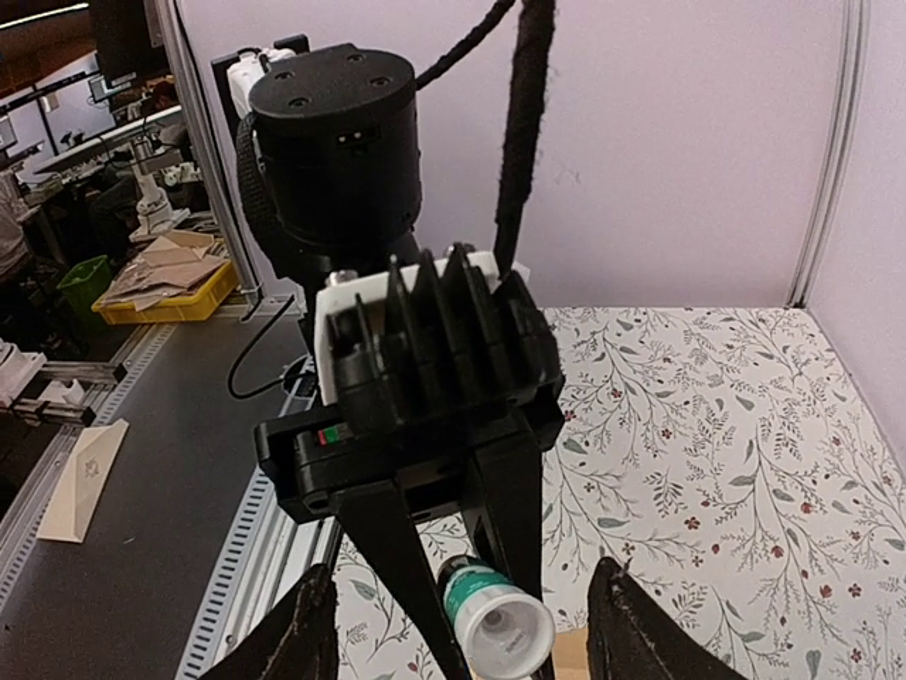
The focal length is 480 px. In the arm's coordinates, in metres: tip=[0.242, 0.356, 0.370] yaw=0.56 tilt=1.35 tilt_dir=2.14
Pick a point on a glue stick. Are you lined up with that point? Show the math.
Glue stick: pixel (501, 626)
Where the gripper would land if lowered vertically: (463, 593)
Error right in the image ~ 0.009 m
Error up in the image ~ -0.009 m
Image right, in the arm's axes = (cos(yaw), sin(yaw)) = (cos(0.56), sin(0.56)) = (0.847, 0.531)
Image up, in the arm's axes = (-sin(yaw), cos(yaw)) = (-0.531, 0.847)
Move = error right * image right + error up * image up = 0.009 * (0.847, 0.531) + (-0.009) * (-0.531, 0.847) = (0.012, -0.003) m
Target = tip + move = (0.242, 0.356) + (0.012, -0.003) = (0.254, 0.353) m
Length of the move = sqrt(0.012**2 + (-0.003)**2) = 0.012 m
Lined up (within 0.02 m)? 0.012 < 0.02, so yes
